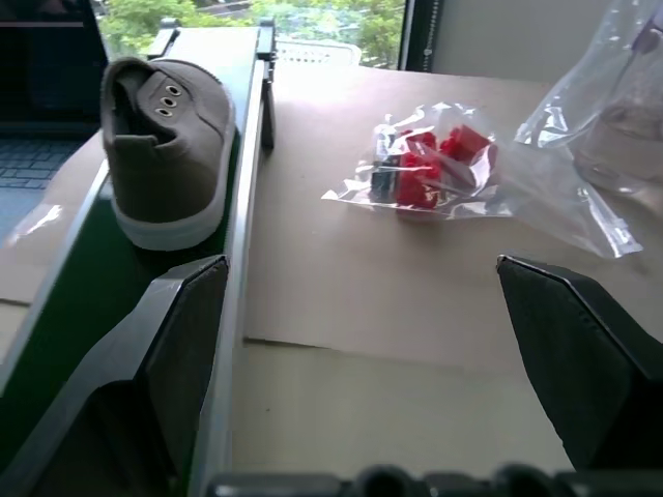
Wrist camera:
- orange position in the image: not in frame
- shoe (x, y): (167, 145)
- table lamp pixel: not in frame
